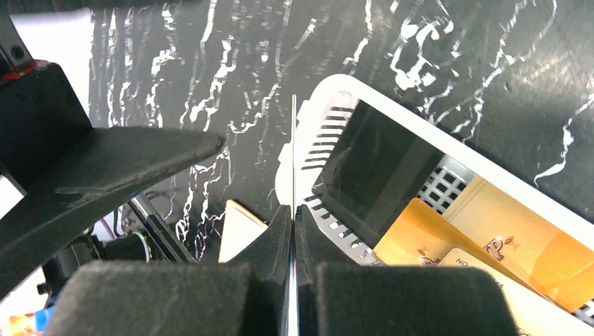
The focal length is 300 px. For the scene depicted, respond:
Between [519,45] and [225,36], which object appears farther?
[225,36]

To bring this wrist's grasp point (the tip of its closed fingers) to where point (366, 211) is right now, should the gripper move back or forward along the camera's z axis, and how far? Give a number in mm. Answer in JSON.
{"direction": "forward", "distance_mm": 60}

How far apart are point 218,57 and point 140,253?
328mm

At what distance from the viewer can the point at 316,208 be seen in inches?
9.12

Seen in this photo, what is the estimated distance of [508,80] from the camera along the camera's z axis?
0.16 meters

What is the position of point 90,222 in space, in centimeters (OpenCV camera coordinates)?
(-9.3, 2.3, 13.5)

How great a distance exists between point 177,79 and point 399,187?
30.7 centimetres

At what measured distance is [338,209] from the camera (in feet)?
0.73

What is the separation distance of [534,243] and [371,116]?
111 mm

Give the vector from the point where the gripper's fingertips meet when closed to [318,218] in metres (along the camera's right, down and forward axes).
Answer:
(0.017, 0.015, 0.073)

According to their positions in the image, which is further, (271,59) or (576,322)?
(271,59)

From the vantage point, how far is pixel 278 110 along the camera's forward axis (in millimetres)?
274

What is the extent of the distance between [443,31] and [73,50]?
2.061 ft

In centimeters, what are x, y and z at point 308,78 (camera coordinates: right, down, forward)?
(0.9, -7.5, 24.8)

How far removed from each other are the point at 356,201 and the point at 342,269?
7.25 inches

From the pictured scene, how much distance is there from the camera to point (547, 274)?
0.15 metres

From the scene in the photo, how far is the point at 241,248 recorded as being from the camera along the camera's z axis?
324 mm

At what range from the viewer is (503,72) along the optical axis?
164 mm

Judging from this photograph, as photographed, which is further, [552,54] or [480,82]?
[480,82]

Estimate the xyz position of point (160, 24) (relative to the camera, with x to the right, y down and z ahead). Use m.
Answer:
(-0.175, -0.187, 0.383)

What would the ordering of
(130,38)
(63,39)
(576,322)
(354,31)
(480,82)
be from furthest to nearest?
(63,39)
(130,38)
(354,31)
(480,82)
(576,322)

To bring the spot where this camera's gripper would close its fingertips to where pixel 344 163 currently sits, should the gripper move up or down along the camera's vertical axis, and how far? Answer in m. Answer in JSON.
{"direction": "up", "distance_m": 0.024}

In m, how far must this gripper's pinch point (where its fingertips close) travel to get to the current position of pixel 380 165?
0.08

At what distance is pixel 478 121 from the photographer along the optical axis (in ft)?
0.58

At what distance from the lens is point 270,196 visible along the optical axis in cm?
29.7

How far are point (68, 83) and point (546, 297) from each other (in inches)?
10.35

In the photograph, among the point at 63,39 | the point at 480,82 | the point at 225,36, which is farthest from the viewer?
the point at 63,39
